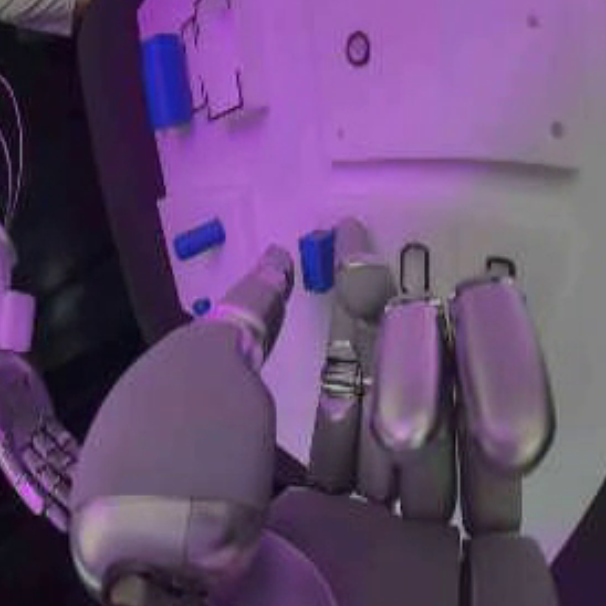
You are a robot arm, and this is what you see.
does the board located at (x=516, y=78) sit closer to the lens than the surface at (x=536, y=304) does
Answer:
yes
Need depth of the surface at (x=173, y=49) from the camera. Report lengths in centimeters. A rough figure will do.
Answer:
approx. 19 cm
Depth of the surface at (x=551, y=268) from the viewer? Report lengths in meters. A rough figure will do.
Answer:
approx. 0.09 m
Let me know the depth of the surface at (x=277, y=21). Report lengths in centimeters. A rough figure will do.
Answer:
approx. 14 cm
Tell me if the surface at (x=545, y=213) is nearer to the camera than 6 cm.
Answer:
no
